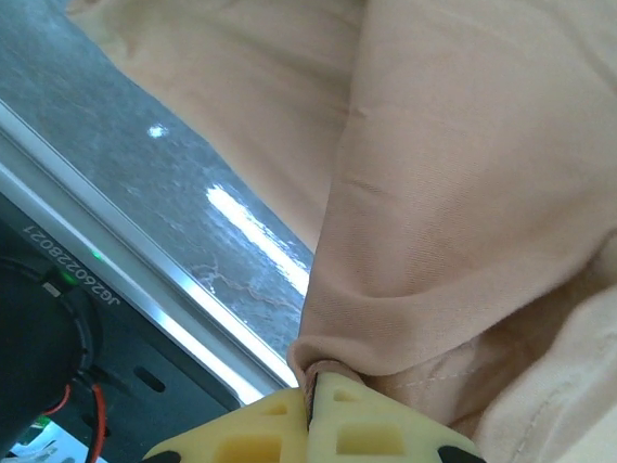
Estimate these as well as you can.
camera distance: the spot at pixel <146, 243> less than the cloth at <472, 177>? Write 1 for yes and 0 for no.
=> 0
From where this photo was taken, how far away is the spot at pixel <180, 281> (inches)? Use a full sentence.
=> The estimated depth of the spot at pixel <180, 281> from the camera is 7.0 inches.
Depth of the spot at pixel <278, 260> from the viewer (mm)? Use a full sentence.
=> The depth of the spot at pixel <278, 260> is 173 millimeters.
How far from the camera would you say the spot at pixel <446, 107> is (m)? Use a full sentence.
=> In this image, the depth of the spot at pixel <446, 107> is roughly 0.143 meters.
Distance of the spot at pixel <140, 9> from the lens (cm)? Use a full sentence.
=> Seen from the camera, the spot at pixel <140, 9> lies at a depth of 14.5 centimeters.
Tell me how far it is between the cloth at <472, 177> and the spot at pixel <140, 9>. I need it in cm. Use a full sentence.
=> distance from the cloth at <472, 177> to the spot at pixel <140, 9> is roughly 12.6 centimeters
